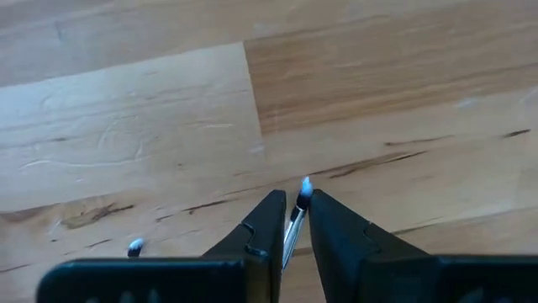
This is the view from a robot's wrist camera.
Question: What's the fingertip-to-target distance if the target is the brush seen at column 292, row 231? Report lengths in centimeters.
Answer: 1.5 cm.

